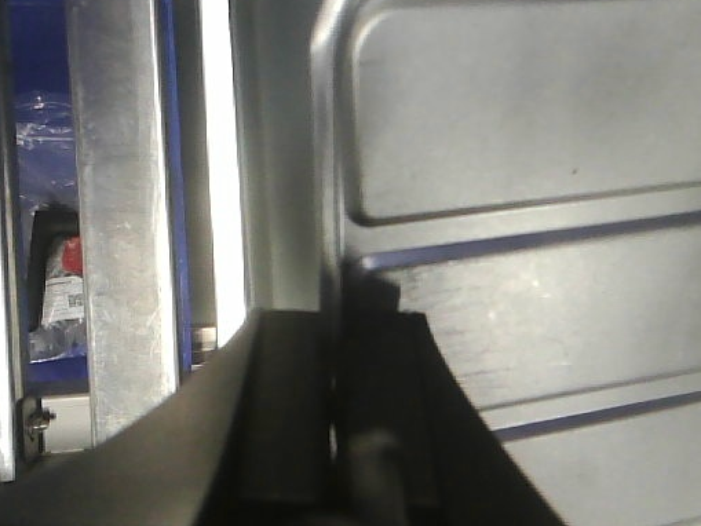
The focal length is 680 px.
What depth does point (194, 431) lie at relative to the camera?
0.248ft

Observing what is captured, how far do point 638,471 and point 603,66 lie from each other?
0.305 ft

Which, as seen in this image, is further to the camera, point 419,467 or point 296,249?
point 296,249

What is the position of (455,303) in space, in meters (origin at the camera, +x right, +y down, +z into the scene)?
(0.021, 0.008, 0.139)

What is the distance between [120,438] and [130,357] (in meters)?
0.21

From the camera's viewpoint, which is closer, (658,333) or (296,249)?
(658,333)

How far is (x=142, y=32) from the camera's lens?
0.880ft

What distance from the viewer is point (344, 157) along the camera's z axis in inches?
4.75

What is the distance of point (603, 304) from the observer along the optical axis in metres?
0.15

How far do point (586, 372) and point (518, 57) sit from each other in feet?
0.23

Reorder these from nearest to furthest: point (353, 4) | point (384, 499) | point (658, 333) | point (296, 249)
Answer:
1. point (384, 499)
2. point (353, 4)
3. point (658, 333)
4. point (296, 249)

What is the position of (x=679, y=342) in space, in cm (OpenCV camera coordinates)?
(7.3, 1.7, 15.7)

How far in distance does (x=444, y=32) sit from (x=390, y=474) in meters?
0.08

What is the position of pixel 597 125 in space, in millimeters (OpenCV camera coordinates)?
(49, -27, 136)

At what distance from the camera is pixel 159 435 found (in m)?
0.07

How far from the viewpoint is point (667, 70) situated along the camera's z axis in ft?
0.45

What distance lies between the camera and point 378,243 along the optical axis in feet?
0.41

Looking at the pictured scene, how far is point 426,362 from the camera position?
0.10m

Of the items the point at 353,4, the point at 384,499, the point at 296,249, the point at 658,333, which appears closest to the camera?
the point at 384,499

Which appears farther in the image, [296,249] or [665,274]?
[296,249]

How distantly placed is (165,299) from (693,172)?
0.653ft

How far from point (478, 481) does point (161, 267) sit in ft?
0.73

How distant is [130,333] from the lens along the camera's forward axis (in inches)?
10.84
